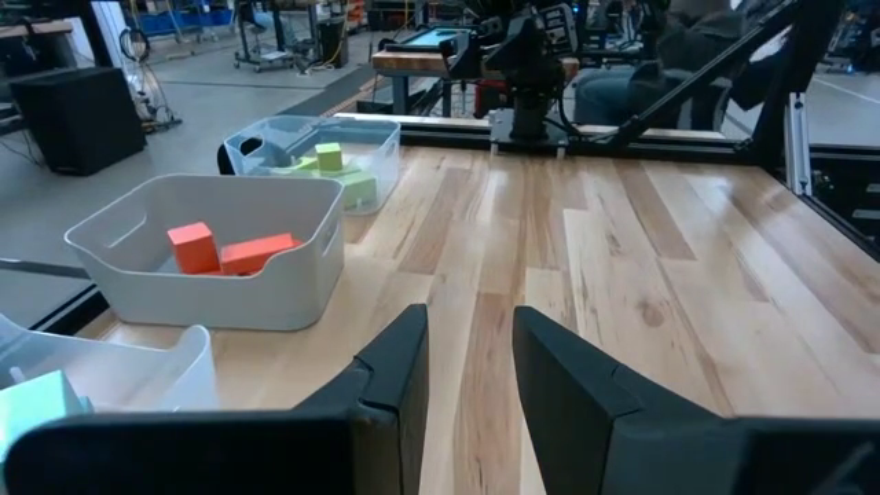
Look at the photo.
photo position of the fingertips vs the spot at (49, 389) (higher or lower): higher
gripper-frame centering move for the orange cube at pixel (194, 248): 216 millimeters to the left, 66 millimeters down
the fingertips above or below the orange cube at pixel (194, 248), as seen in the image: below
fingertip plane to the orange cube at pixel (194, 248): 247 millimeters
